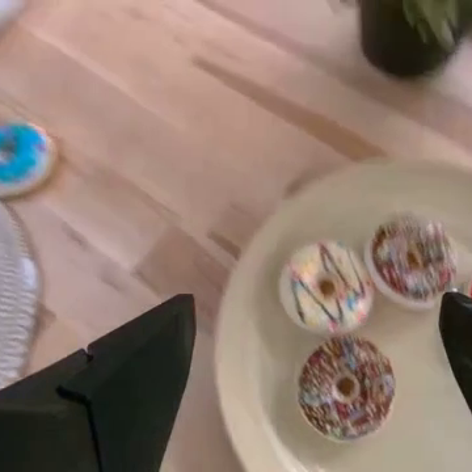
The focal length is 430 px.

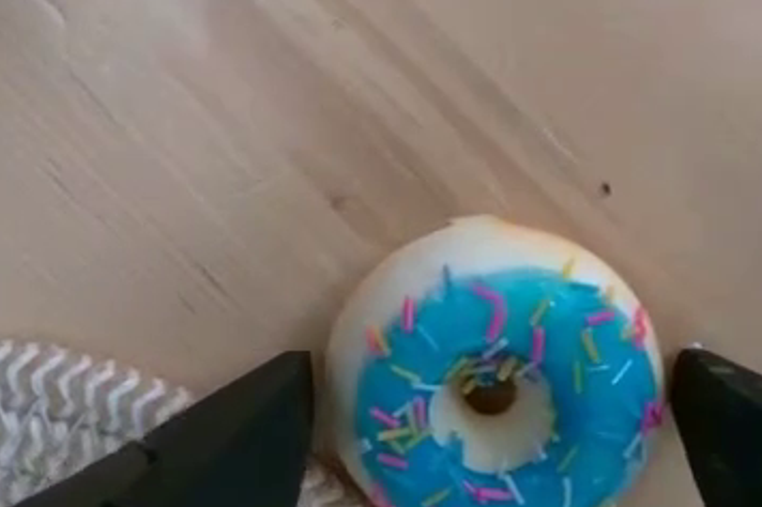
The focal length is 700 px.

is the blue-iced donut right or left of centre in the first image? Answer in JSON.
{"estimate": "left"}

